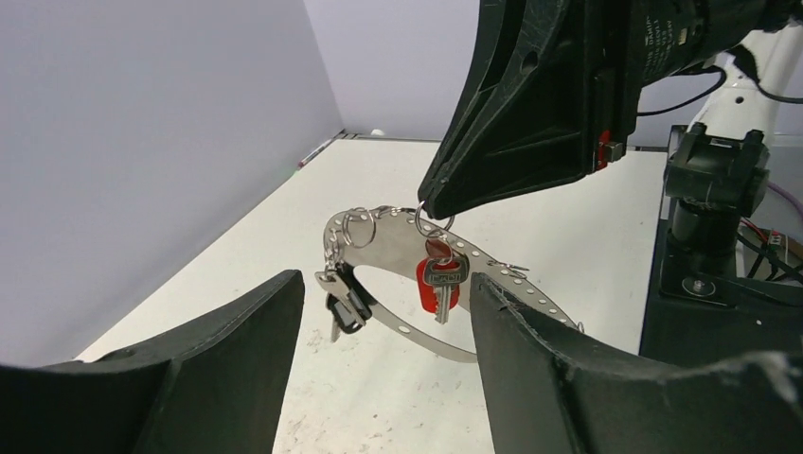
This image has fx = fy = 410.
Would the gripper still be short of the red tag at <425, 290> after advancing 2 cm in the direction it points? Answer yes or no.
Yes
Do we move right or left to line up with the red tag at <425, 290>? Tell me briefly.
Right, I think.
